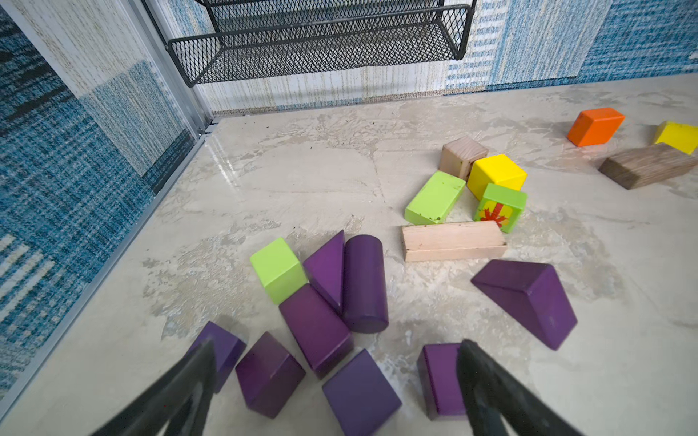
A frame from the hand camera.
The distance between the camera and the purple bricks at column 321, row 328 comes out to 15 cm.
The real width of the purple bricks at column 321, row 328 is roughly 3 cm.
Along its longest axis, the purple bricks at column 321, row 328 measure 6 cm.
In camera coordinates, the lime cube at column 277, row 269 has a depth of 18 cm.
